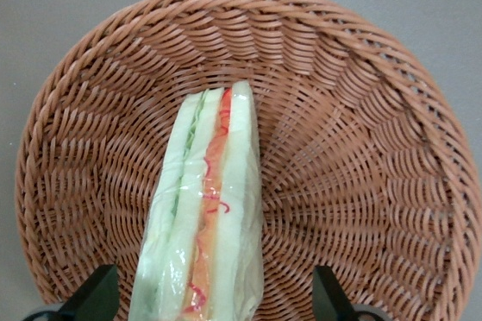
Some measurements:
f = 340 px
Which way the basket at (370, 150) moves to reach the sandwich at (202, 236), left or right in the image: left.
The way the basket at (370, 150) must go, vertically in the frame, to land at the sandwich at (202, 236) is down.
